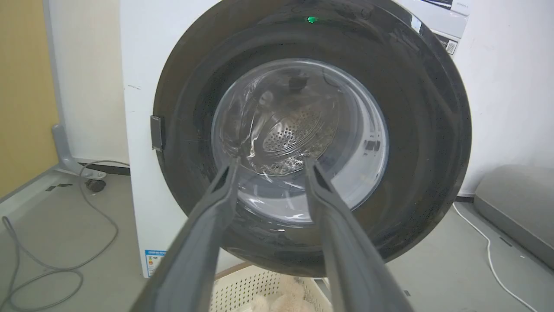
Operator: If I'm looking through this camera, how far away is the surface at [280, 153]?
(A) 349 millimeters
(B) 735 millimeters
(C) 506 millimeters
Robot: (C)
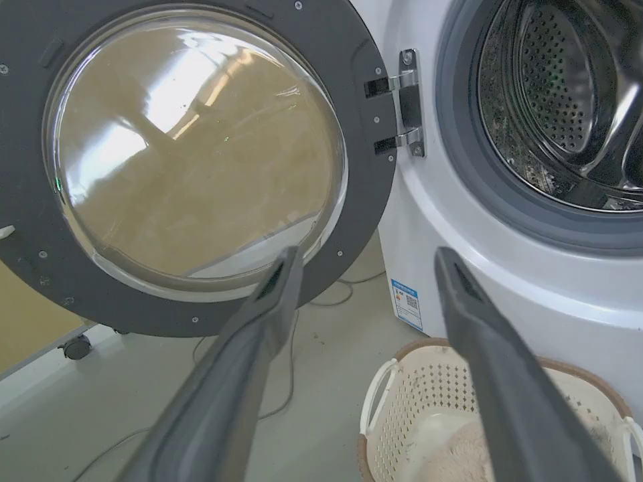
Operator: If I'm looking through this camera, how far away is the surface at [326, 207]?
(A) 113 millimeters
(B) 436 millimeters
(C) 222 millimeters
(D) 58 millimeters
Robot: (B)
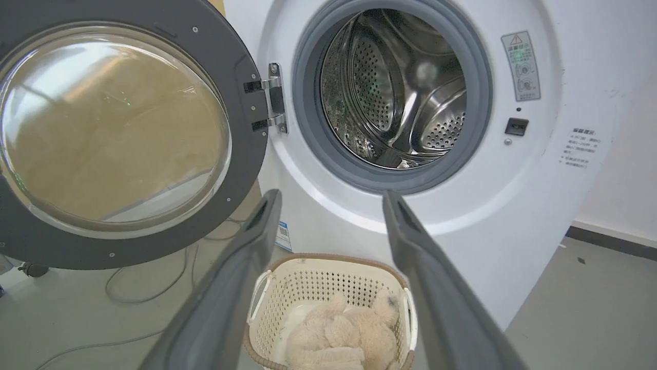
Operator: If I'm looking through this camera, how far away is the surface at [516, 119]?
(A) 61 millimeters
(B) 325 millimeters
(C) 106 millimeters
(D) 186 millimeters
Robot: (B)
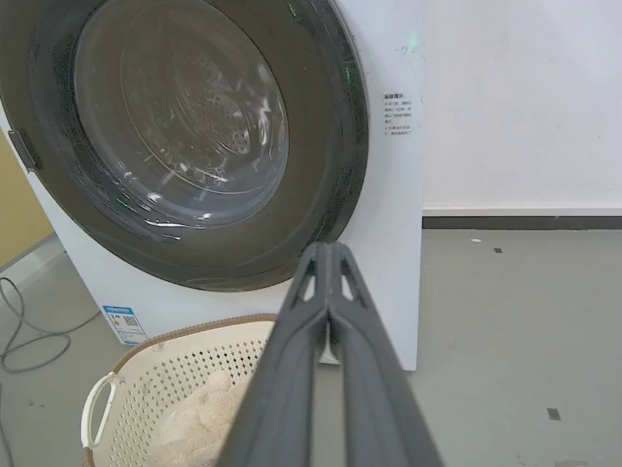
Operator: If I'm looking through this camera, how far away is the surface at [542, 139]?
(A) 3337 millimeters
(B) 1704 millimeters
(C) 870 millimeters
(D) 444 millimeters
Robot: (C)
